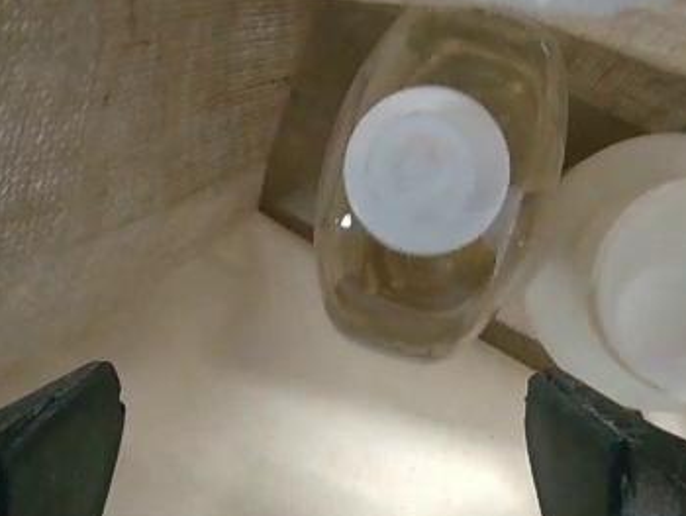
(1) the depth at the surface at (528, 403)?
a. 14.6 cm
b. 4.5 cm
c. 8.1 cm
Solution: a
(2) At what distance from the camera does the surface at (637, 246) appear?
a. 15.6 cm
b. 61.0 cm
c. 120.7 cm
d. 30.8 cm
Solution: a
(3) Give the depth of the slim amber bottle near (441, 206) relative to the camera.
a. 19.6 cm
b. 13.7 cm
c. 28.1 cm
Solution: b
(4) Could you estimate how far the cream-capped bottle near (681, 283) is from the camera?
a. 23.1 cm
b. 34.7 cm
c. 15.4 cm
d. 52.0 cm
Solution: c
